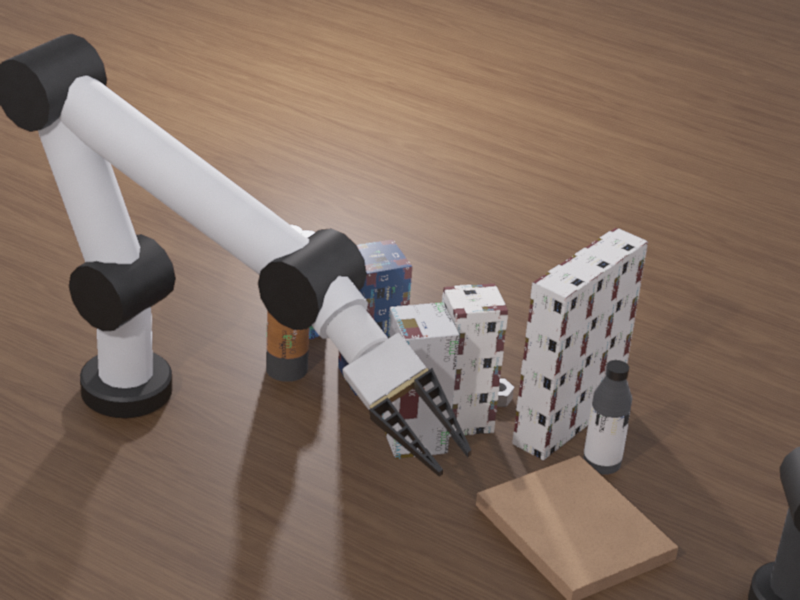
estimated depth of pixel (577,446) (m) = 2.2
distant one of pixel (271,18), the box near (576,528) = pixel (271,18)
farther item, pixel (644,338) vs pixel (475,569) = pixel (644,338)
the bottle near (609,419) depth value (m) = 2.1
range to pixel (793,581) (m) = 1.9
